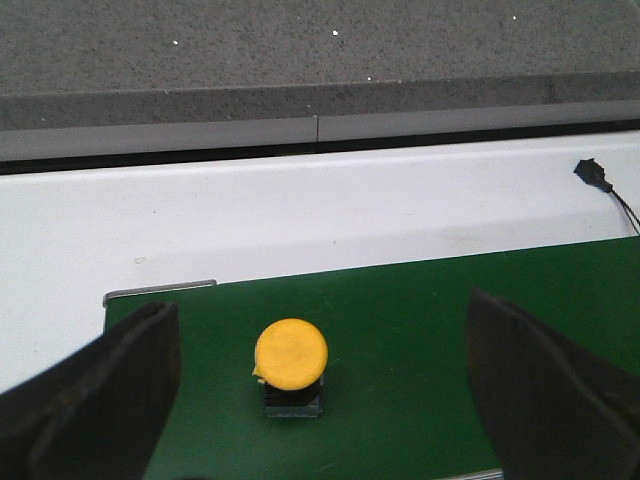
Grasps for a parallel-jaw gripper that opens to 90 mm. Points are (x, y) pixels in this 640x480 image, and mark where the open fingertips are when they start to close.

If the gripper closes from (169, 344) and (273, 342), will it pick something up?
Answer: No

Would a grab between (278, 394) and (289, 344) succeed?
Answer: No

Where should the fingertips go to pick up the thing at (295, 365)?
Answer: [[237, 372], [343, 367]]

